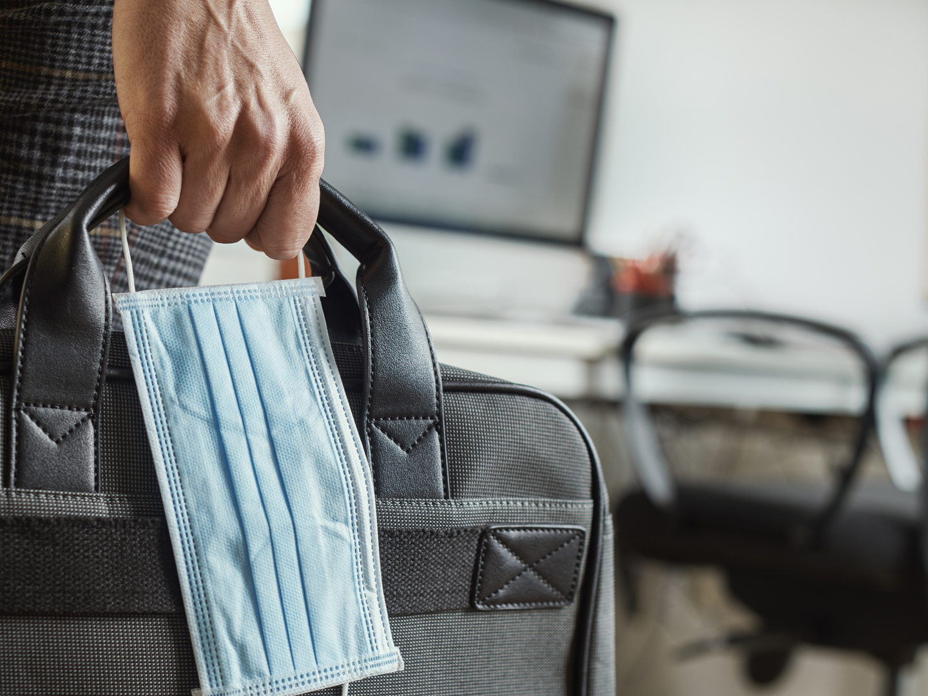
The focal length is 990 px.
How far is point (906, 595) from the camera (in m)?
1.25
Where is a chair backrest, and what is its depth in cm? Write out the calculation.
Pixel: (646, 426)
Opposite edges: (620, 411), (876, 399)
Span in the image = √((876 − 620)² + (411 − 399)²) = 256 px
Real span ≈ 38.1 cm
Distance = focal length × real span ÷ span in the image = 990 × 38.1 ÷ 256 = 147.3 cm
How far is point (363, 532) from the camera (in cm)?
58.2
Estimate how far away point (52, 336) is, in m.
0.54
